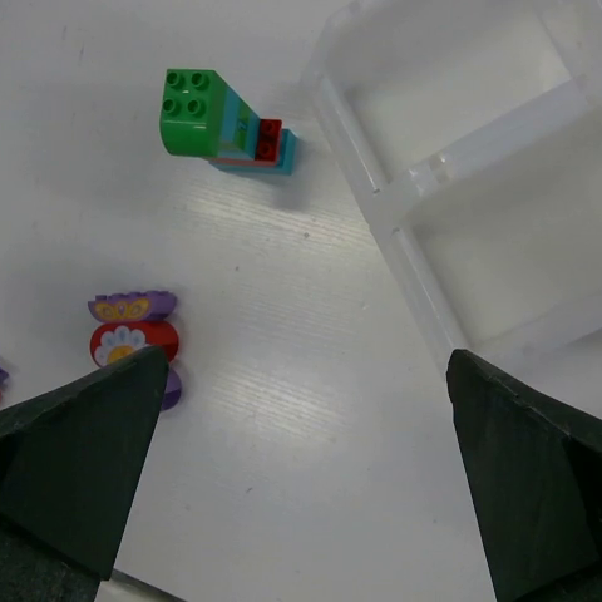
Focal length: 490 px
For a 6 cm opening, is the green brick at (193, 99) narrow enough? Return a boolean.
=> True
